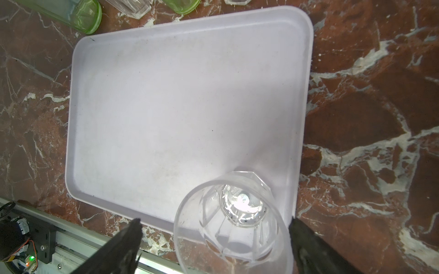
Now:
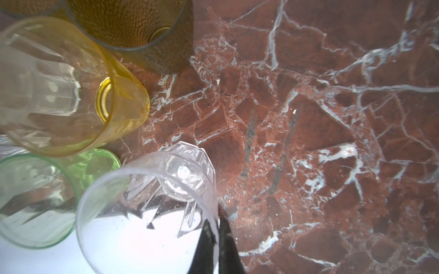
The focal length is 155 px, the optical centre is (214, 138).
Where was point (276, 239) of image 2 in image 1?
[385, 53]
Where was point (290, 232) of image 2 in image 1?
[414, 41]
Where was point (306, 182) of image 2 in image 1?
out of view
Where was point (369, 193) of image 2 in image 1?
out of view
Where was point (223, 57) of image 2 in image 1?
out of view
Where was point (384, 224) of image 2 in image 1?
out of view
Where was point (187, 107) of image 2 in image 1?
out of view
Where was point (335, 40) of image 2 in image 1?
out of view
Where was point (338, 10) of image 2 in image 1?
out of view
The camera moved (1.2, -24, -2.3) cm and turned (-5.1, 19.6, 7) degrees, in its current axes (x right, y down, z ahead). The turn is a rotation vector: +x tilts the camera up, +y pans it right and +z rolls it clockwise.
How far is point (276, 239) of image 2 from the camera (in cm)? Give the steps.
Match in image 1: (385, 53)
Lens distortion: small, but non-square pixels can throw off triangulation
Depth by eye ≈ 21.3 cm
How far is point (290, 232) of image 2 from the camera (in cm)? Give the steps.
Match in image 1: (414, 41)
Lens distortion: small, but non-square pixels can throw off triangulation
Depth by eye ≈ 21.2 cm
